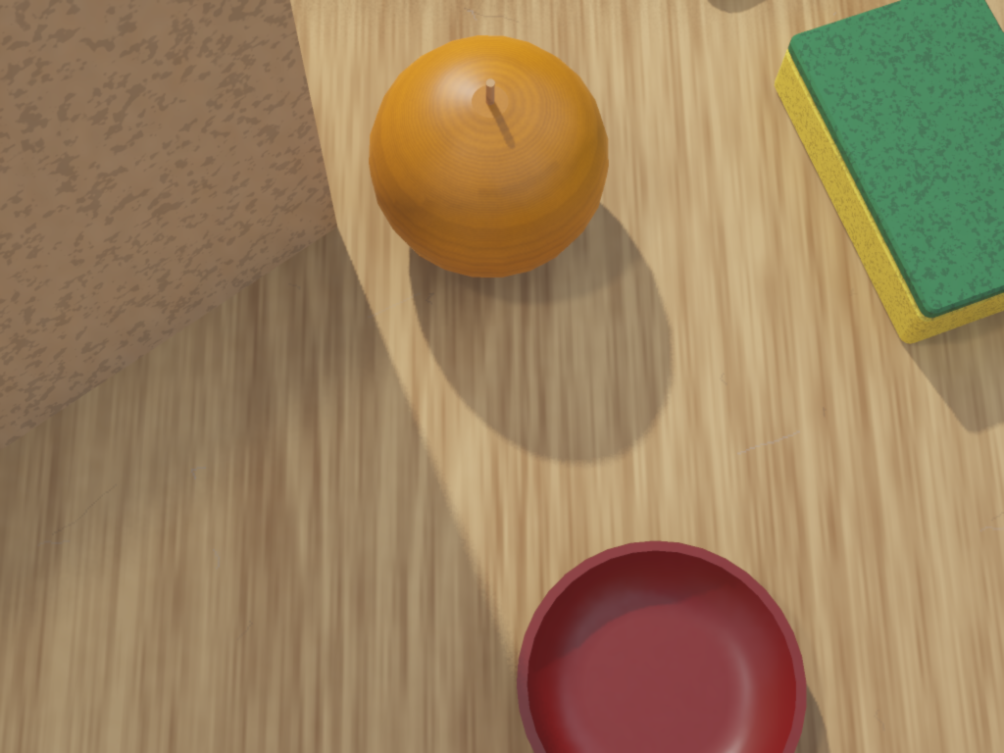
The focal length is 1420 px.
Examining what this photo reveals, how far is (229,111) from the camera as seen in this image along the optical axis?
371 millimetres

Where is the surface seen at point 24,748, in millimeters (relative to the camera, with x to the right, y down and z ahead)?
(-139, 108, 414)

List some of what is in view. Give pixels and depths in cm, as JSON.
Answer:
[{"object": "bowl", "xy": [660, 658], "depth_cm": 42.2}]

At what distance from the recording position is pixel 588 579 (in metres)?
0.42

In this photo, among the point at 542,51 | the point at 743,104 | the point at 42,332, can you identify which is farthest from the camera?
the point at 743,104

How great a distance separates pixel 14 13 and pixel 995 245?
295 mm

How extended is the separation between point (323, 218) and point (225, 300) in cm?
4.2

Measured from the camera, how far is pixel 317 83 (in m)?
0.49

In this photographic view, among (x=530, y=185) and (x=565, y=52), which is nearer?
(x=530, y=185)

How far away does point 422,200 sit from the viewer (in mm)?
415

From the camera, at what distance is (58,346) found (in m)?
0.41

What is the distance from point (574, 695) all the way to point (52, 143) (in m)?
0.21

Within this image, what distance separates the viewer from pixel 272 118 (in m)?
0.39

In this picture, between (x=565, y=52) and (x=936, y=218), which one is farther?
(x=565, y=52)

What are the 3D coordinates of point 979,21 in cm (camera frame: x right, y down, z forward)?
(15.7, -11.7, 46.7)

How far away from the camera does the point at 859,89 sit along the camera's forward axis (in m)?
0.46

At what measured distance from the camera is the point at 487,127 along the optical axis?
40.7cm

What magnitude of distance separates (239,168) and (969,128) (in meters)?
0.23
